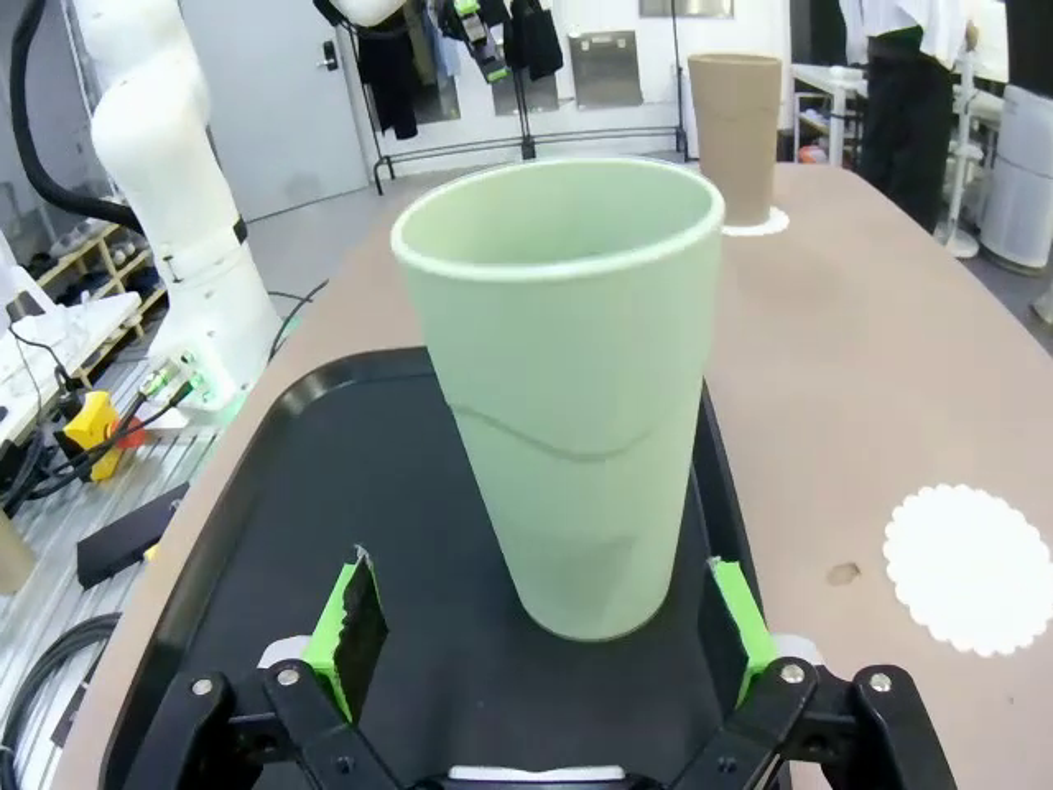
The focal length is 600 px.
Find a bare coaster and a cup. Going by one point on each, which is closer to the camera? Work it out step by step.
Bare coaster: at (971, 565), depth ≈ 21.3 cm
Cup: at (568, 397), depth ≈ 13.7 cm
Depths: 13.7 < 21.3
Closer to the camera: cup
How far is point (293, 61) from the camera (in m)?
3.205
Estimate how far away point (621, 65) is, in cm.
330.9
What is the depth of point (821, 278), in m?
0.424
